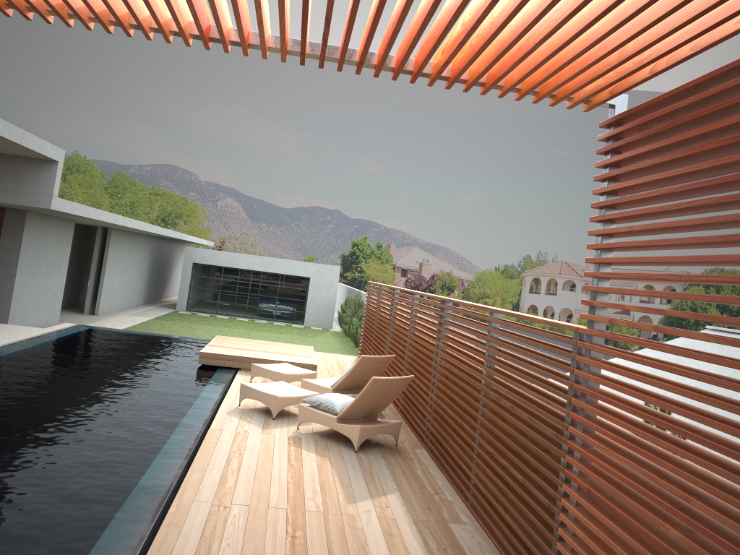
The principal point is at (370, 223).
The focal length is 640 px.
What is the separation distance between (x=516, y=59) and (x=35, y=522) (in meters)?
4.19

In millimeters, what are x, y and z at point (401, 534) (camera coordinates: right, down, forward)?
(235, 2324, 4780)

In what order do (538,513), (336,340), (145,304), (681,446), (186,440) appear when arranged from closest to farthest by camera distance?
(681,446)
(538,513)
(186,440)
(336,340)
(145,304)

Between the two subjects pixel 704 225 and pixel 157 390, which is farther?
pixel 157 390

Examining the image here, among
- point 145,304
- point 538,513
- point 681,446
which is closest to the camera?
point 681,446

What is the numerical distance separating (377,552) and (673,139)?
330 cm

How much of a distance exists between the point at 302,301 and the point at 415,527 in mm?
23628

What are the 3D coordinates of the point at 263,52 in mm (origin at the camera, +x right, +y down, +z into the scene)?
(-612, -985, 3669)

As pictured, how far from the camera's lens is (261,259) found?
2805 centimetres

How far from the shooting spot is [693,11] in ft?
8.40

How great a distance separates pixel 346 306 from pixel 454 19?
81.6 feet

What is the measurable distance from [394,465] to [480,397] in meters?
1.49

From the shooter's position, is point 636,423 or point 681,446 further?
point 636,423

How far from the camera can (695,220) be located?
2.91 m

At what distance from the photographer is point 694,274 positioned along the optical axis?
287 cm

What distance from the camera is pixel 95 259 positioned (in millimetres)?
21493

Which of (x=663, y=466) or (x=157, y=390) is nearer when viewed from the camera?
(x=663, y=466)

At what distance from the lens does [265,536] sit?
4.47 m

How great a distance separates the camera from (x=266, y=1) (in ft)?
10.6

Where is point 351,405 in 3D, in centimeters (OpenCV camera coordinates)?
(-20, 196, 692)

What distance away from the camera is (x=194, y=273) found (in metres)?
27.8

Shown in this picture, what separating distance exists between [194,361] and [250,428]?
14.2 feet

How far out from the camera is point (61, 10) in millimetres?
3483
